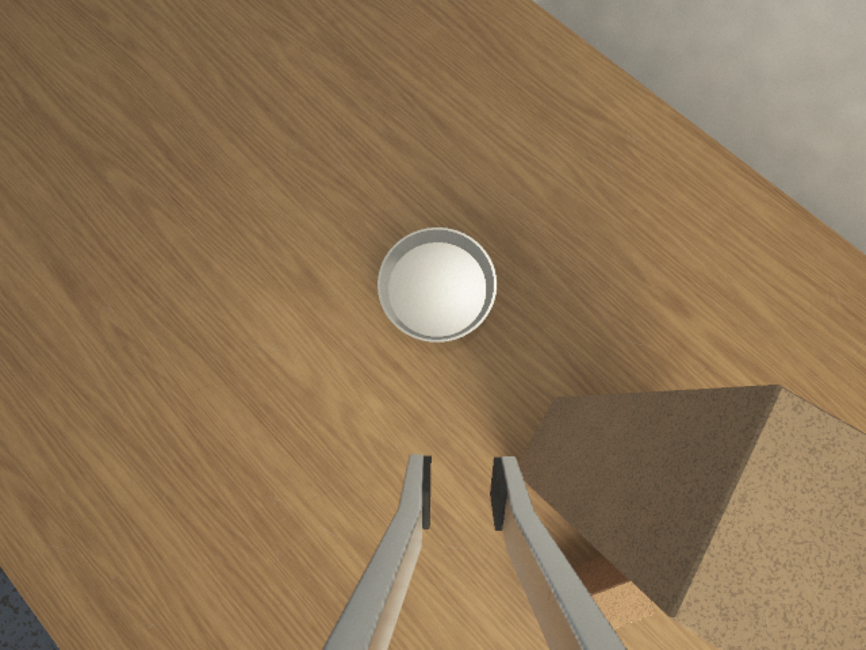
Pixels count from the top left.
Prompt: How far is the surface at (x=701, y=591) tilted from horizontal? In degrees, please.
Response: 0°.

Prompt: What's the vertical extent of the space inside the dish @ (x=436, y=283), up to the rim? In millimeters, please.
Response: 15 millimeters.

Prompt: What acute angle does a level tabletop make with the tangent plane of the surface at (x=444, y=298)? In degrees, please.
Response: 0°.

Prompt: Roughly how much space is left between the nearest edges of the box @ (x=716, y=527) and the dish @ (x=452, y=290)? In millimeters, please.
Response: 83 millimeters.

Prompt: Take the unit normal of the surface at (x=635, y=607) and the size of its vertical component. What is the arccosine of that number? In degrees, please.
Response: 0°.

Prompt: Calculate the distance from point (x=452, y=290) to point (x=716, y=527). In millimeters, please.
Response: 260 millimeters.

